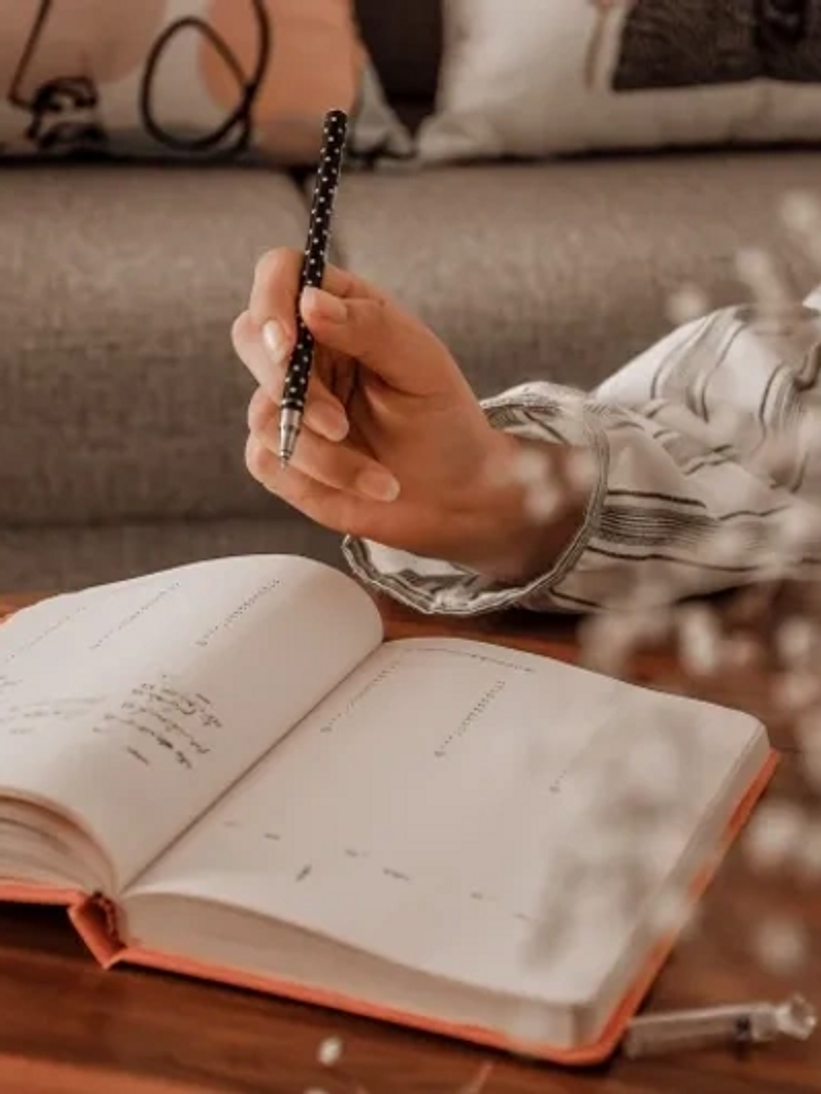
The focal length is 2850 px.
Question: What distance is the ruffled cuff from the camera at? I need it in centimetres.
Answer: 117.2cm

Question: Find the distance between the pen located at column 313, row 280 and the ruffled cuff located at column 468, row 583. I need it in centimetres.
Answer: 15.3cm

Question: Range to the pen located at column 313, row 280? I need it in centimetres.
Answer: 109.6cm

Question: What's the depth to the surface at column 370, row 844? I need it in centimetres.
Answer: 94.4cm

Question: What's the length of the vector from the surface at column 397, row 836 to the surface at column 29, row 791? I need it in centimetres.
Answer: 12.3cm

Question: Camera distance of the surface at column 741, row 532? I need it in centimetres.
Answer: 118.6cm

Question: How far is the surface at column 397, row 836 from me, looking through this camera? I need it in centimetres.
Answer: 94.9cm

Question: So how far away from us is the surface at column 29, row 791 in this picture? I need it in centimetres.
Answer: 92.4cm

